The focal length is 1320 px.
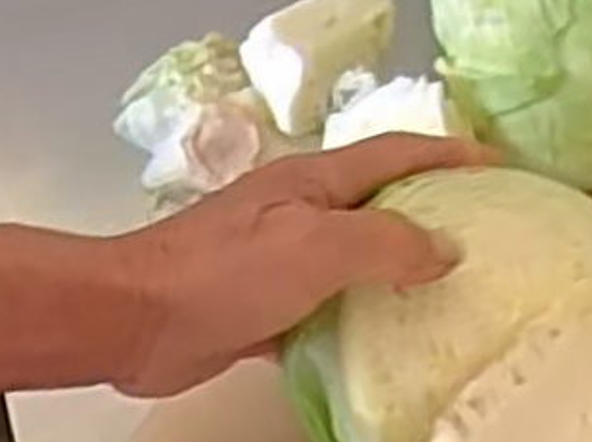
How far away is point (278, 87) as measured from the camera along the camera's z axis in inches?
21.86

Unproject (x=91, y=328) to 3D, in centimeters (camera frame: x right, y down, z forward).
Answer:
(-5.7, 3.0, 37.0)

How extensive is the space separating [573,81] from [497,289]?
0.11 metres

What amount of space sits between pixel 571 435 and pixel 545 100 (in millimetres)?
138

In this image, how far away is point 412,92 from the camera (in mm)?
524

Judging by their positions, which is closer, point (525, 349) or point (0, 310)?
point (0, 310)

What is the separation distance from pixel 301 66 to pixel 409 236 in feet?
0.56

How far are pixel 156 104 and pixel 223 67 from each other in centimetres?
3.4

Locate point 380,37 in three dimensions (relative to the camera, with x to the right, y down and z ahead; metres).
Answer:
(0.037, -0.081, 0.582)

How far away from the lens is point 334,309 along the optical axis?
412 mm

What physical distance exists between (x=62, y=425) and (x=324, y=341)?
0.15m

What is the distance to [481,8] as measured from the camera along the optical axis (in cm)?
51.3

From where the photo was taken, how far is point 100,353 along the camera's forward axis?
379 millimetres

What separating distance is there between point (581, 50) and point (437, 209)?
108 mm

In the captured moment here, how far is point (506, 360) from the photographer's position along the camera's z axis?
1.356 feet

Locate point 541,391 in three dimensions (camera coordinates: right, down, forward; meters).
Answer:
(0.073, 0.051, 0.418)

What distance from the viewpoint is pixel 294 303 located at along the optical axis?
38.5cm

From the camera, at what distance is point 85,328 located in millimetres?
369

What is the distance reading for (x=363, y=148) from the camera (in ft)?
1.41
